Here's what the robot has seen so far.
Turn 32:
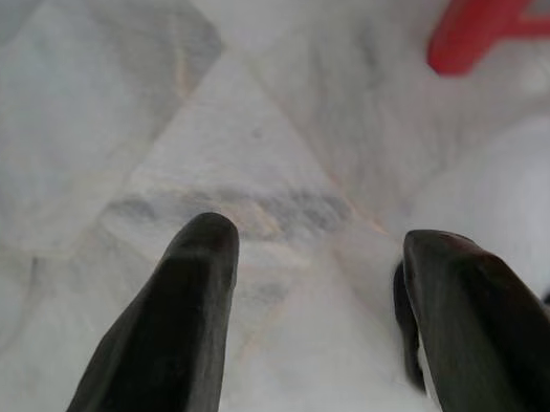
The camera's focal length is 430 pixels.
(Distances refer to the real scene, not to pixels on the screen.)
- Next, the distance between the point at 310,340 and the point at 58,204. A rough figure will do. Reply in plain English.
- Between the point at 310,340 and the point at 58,204, the distance is 480 millimetres.
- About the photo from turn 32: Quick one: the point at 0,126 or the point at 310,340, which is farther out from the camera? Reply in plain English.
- Of the point at 310,340 and the point at 0,126, the one with the larger depth is the point at 0,126.
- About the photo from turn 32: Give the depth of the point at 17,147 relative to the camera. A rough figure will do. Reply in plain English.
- The distance from the camera to the point at 17,147 is 801 millimetres.
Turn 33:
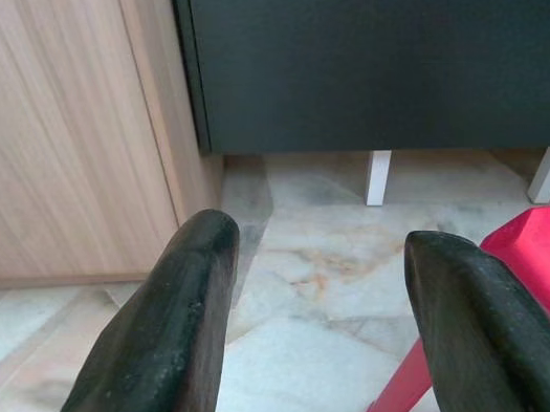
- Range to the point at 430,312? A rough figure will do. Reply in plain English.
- The point at 430,312 lies at roughly 88 millimetres from the camera.
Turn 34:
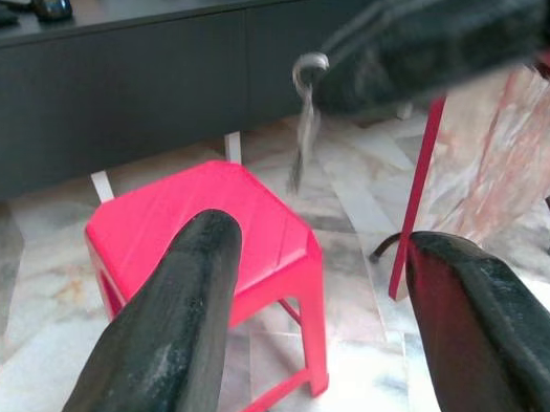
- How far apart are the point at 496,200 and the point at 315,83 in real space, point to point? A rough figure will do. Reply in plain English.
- The direct distance between the point at 496,200 and the point at 315,83 works out to 754 millimetres.
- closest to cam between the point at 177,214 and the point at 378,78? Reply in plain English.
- When the point at 177,214 and the point at 378,78 are compared by distance to the camera, the closer is the point at 378,78.
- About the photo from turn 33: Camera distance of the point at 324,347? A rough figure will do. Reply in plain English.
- In camera coordinates, the point at 324,347 has a depth of 727 millimetres.
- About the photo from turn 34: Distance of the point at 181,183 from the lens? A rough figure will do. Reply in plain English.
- Looking through the camera, the point at 181,183 is about 688 millimetres away.
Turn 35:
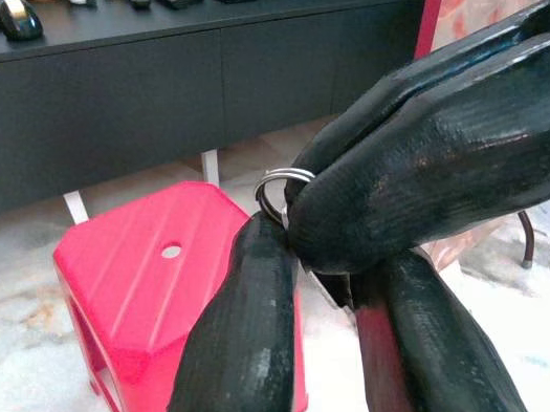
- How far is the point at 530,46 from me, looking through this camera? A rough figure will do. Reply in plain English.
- From the look of it, the point at 530,46 is 65 millimetres from the camera.
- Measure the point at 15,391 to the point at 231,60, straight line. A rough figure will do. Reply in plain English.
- The actual distance between the point at 15,391 and the point at 231,60 is close to 864 millimetres.
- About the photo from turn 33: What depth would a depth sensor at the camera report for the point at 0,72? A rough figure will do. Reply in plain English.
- The camera sees the point at 0,72 at a depth of 502 millimetres.
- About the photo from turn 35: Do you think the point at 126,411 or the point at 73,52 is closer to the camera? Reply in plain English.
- Of the point at 126,411 and the point at 73,52, nearest the camera position is the point at 126,411.
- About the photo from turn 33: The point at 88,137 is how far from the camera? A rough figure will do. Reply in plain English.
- From where the picture was taken, the point at 88,137 is about 563 millimetres away.
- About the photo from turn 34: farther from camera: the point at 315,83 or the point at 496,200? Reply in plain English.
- In terms of distance to the camera, between the point at 315,83 and the point at 496,200 the larger belongs to the point at 496,200.
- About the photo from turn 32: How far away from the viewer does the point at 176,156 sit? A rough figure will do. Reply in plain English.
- From where the picture was taken, the point at 176,156 is about 702 millimetres away.
